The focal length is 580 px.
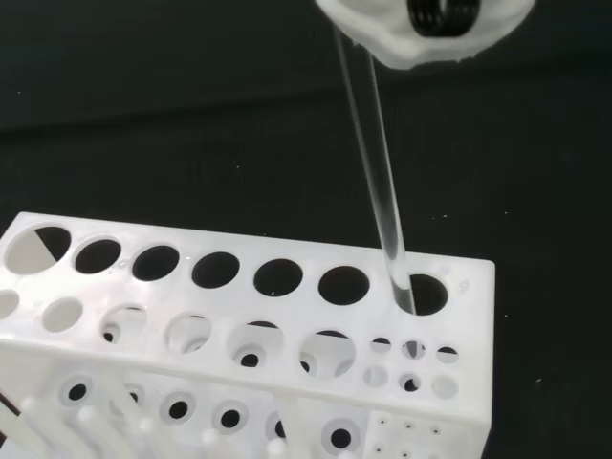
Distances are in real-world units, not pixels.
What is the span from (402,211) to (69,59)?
0.357 m

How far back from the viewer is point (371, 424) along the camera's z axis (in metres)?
0.279

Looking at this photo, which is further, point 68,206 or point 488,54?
point 488,54

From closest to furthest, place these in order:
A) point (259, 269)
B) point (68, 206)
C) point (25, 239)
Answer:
point (259, 269), point (25, 239), point (68, 206)

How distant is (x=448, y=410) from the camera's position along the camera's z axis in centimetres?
20.4

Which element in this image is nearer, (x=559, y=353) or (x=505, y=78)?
(x=559, y=353)

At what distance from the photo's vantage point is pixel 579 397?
296 mm

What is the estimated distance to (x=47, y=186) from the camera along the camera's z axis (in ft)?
1.430

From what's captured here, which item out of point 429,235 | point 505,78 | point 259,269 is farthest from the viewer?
point 505,78

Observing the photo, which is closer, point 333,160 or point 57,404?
point 57,404

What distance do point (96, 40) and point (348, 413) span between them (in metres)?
0.446

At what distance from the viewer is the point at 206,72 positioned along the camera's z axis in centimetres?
51.4

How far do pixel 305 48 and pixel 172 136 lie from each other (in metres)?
0.151

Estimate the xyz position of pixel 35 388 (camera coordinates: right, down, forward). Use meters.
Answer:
(-0.144, 0.084, 0.312)

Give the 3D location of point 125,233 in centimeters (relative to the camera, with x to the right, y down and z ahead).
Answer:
(-8.7, 0.2, 27.8)

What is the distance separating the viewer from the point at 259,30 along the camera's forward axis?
552 millimetres

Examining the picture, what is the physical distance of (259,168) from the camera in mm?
428

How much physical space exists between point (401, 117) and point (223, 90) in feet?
0.502

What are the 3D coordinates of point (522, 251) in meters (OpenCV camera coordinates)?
(0.130, 0.013, 0.358)

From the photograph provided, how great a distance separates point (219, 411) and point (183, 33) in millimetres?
387

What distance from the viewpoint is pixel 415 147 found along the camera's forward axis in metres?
0.427

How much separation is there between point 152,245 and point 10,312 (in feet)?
0.220

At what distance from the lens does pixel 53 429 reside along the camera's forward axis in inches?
10.37
